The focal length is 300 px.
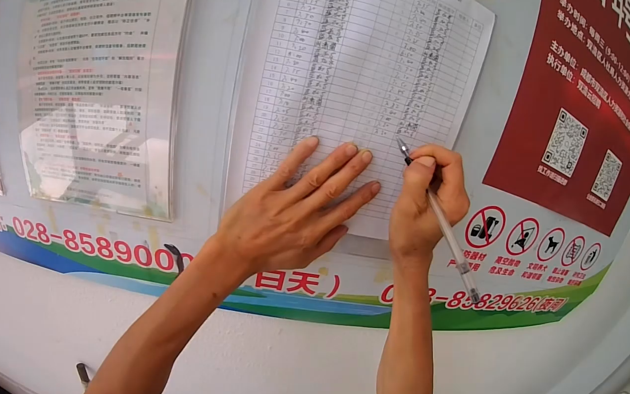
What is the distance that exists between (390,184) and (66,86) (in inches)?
13.73

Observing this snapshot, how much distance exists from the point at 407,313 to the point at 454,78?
9.49 inches

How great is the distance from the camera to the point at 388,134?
0.274 meters

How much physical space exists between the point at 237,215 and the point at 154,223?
0.109 meters

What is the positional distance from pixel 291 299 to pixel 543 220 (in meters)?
0.377

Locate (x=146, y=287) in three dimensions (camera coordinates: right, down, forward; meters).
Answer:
(-0.231, 0.120, 0.356)

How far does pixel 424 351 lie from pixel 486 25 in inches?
13.67

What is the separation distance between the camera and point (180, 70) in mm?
232

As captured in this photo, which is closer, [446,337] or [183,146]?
[183,146]

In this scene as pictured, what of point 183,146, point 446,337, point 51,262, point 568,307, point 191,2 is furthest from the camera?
point 446,337

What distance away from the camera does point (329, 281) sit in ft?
1.201

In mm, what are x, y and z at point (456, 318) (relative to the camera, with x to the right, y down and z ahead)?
(230, 189, 423)

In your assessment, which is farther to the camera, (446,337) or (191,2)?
(446,337)

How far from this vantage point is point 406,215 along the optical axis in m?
0.260

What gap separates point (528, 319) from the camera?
46.8 cm

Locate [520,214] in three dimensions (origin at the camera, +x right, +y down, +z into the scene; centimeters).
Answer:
(27.6, 1.6, 34.0)

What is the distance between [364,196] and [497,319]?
0.390 m

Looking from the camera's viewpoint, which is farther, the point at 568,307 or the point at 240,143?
the point at 568,307

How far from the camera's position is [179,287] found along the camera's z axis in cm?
25.1

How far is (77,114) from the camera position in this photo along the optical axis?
0.230 m

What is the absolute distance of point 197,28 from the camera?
0.723 feet

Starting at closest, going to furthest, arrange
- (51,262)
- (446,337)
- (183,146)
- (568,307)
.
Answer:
(183,146) → (51,262) → (568,307) → (446,337)

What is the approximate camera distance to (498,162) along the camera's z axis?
0.303 metres
